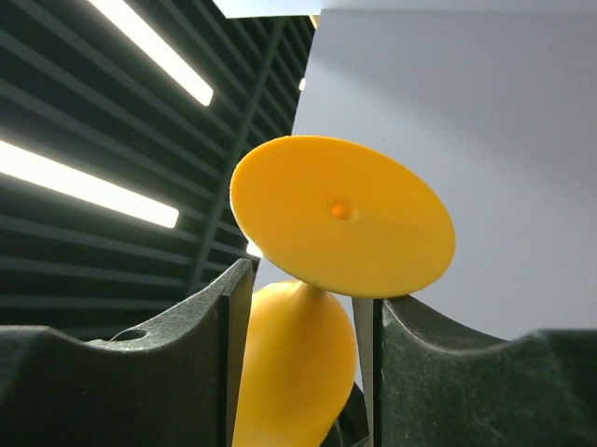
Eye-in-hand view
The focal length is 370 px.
Hey, which is nearer the camera, point <386, 429> or point <367, 171>?
=> Point <386, 429>
Could you estimate how far point <150, 75> is from the camera, in feet? Roughly is fine. Don't use digits.
=> Six feet
Report the depth value at the dark slatted ceiling near <47, 102>. Report lengths in feet. Roughly is fine. Don't use digits.
=> Five feet
Need to know how much deeper point <185, 285> is than point <325, 410>. Report lengths in feet. Roughly is fine. Don't use digits.
=> Eight feet
Which has more distance from the camera: point <197, 179> or point <301, 45>?
=> Point <301, 45>
